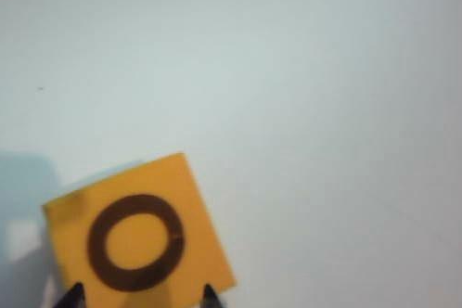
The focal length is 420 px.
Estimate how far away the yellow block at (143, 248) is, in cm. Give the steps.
Physical span: about 4.9 cm
Endpoints: (64, 281), (211, 222)
Apparent span = sqrt((211 - 64)^2 + (281 - 222)^2) = 158 px
Depth = focal length * physical span / apparent span = 420 * 4.9 / 158 = 13.0 cm
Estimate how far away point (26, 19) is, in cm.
20.4
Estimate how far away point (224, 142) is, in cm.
20.4
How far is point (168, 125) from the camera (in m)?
0.20
